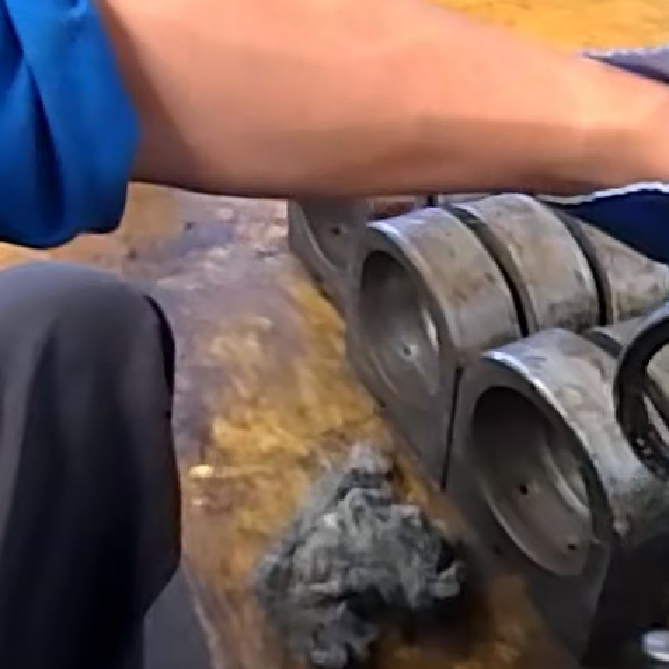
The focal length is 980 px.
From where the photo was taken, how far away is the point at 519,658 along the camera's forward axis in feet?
3.10

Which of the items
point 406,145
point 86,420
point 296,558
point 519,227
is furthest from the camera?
point 519,227

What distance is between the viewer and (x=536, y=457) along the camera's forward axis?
3.198ft

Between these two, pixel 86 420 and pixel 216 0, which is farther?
pixel 86 420

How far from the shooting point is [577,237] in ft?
3.37

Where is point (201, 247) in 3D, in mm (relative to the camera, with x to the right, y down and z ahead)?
(-189, -128, 1435)

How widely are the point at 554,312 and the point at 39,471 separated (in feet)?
1.91

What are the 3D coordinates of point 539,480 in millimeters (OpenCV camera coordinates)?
(208, 146, 1002)

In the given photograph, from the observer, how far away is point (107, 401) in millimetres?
562

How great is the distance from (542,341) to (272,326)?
0.47 meters

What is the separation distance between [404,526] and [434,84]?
0.69 m

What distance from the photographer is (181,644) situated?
972mm

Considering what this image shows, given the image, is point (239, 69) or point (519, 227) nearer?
point (239, 69)

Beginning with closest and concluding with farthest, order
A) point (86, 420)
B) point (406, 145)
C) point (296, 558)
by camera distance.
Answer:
point (406, 145), point (86, 420), point (296, 558)

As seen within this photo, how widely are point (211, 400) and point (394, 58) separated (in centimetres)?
90.2

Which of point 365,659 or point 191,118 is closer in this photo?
point 191,118

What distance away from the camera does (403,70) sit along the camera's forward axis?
0.33 m

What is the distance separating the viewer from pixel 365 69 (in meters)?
0.33

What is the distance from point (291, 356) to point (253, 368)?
0.159ft

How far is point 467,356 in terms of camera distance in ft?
3.17

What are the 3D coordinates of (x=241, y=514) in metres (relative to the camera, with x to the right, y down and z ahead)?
(-0.091, 0.180, 1.059)

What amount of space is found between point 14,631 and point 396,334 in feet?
2.08

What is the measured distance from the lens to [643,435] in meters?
0.55
